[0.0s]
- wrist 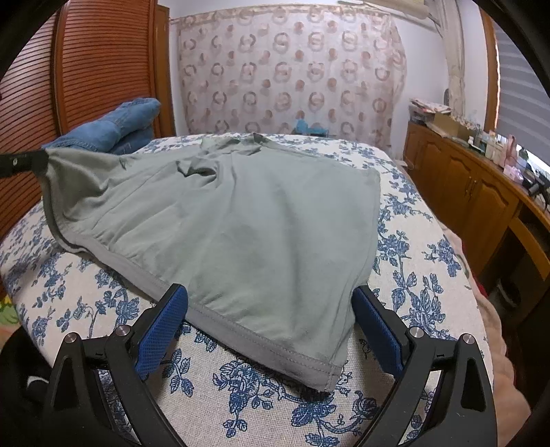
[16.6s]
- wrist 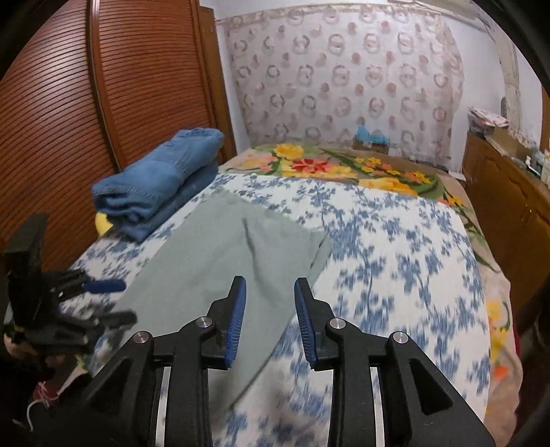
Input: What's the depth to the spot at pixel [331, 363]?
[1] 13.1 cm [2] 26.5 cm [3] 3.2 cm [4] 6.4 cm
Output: 4
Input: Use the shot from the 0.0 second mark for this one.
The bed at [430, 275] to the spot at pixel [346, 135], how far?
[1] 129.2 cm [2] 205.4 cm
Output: 2
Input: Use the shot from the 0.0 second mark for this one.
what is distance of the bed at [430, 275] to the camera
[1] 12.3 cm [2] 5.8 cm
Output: 1
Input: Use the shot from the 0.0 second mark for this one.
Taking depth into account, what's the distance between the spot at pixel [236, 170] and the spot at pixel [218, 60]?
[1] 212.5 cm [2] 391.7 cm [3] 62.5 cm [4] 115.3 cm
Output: 1
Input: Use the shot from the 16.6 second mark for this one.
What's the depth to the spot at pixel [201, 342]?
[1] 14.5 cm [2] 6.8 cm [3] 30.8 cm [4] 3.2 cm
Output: 2
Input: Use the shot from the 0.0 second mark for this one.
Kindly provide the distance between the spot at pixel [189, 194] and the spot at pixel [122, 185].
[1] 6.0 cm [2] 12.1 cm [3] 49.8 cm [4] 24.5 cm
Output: 2
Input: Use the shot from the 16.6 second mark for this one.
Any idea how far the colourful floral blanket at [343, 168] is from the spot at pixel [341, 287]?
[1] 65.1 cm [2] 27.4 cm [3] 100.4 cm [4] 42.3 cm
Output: 3
